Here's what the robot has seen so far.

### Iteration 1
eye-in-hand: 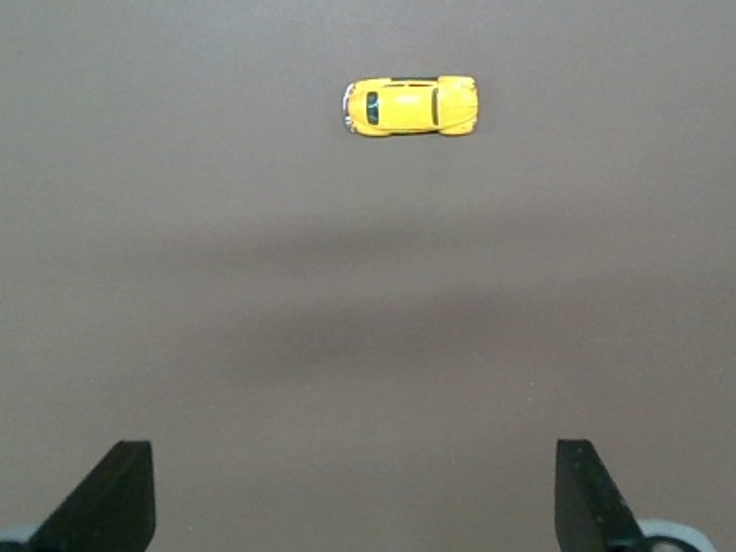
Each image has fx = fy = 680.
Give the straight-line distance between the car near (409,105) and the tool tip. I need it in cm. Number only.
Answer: 40

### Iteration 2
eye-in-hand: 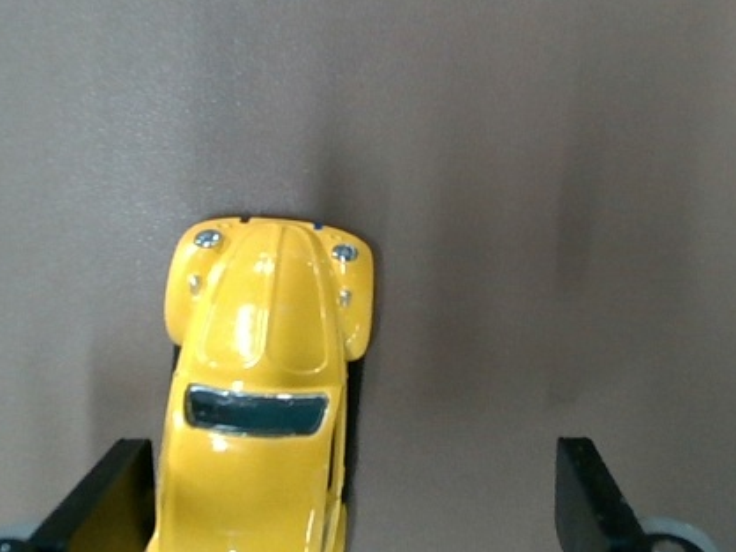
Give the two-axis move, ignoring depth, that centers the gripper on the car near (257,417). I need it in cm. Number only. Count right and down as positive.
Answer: (-2, -2)
